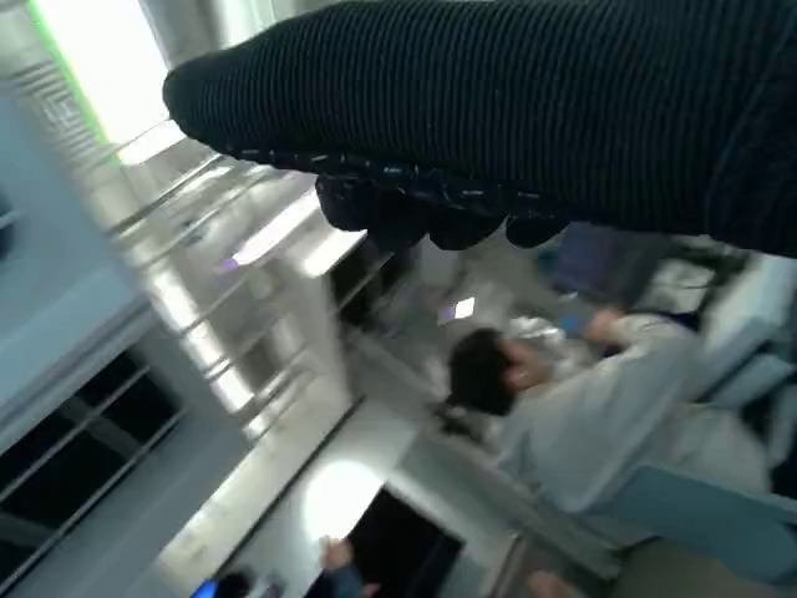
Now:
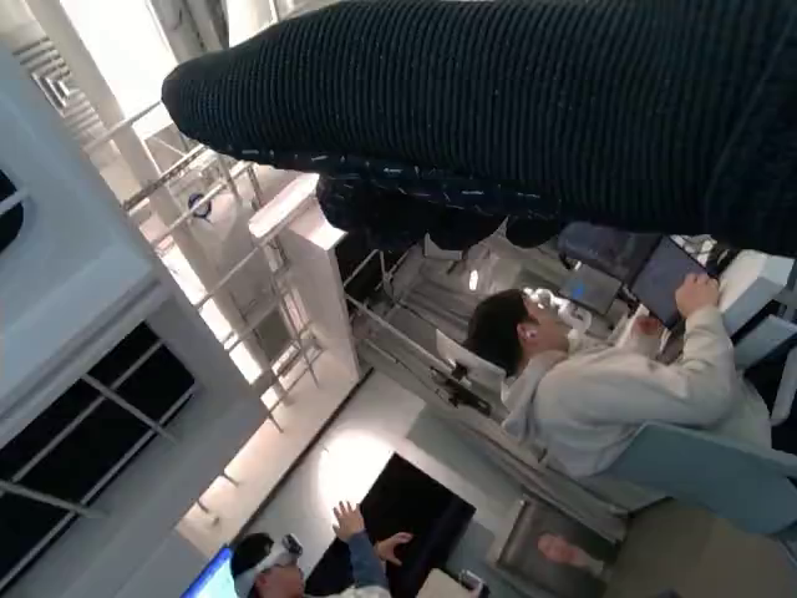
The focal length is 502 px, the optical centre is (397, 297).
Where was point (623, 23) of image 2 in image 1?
on the gripper
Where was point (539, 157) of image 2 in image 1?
on the gripper
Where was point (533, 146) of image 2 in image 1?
on the gripper
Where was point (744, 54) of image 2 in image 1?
on the gripper
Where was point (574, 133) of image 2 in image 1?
on the gripper
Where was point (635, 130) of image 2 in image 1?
on the gripper
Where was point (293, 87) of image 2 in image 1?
on the gripper
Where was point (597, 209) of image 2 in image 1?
on the gripper
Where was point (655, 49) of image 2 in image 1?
on the gripper
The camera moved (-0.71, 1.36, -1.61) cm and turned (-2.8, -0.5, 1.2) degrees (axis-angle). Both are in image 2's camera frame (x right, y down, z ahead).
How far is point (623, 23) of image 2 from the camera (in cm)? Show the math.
Match in image 1: it moves with the camera, so can't triangulate
Estimated depth ≈ 5.8 cm
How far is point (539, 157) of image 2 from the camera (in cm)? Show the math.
Match in image 1: it moves with the camera, so can't triangulate
Estimated depth ≈ 6.5 cm
